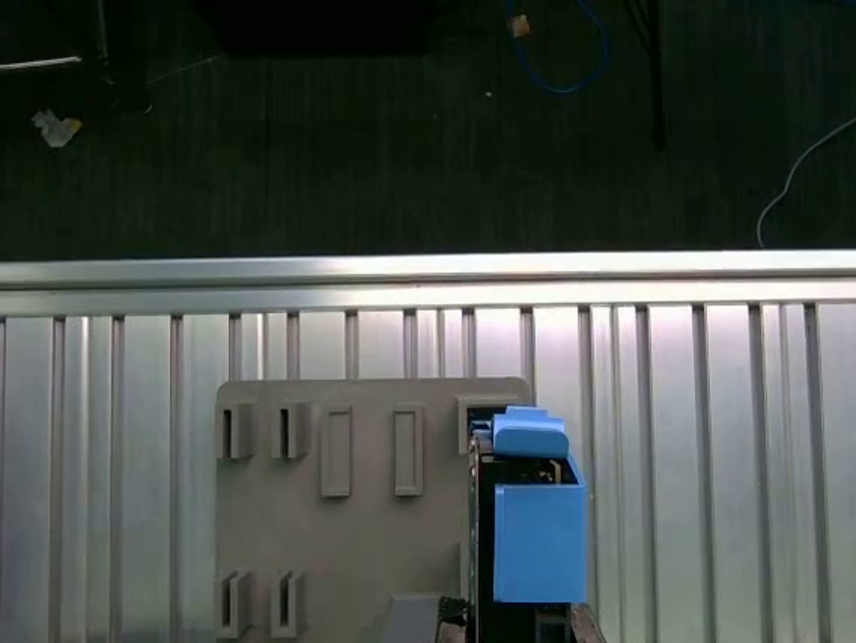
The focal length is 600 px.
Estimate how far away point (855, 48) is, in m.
1.27
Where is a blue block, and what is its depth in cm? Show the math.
Pixel: (539, 518)
Opposite edges: (540, 485), (540, 603)
Apparent span = 603 - 485 = 118 px
Real span ≈ 2.4 cm
Depth = focal length * real span / apparent span = 600 * 2.4 / 118 = 12.2 cm
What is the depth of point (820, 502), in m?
0.41
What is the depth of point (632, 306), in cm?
40.9
